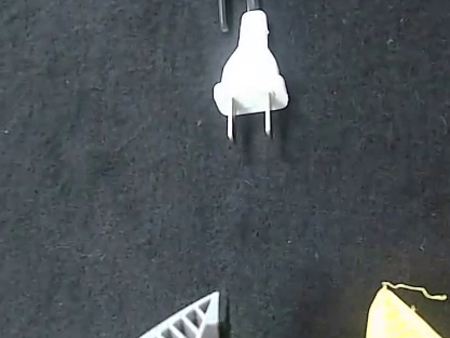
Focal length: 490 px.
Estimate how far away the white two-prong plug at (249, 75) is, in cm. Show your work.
True span ≈ 2.2 cm
Edge pixels: (215, 85), (277, 67)
Span in the image = √((277 - 215)² + (85 - 67)²) = 65 px
Depth = focal length × true span / span in the image = 490 × 2.2 / 65 = 16.6 cm
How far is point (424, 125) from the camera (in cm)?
15.9
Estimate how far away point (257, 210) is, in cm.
16.2
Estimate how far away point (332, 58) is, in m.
0.171
